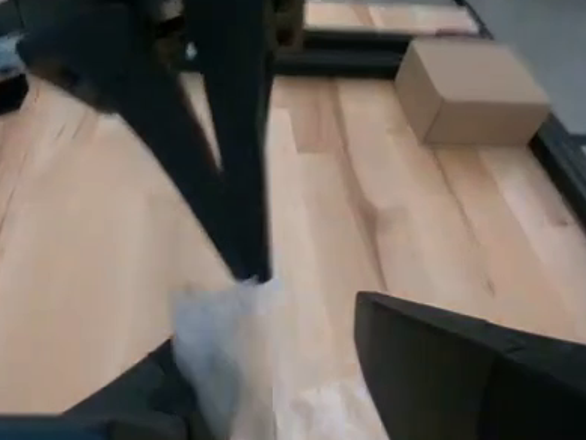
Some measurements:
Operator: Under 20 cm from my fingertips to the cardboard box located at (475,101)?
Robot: no
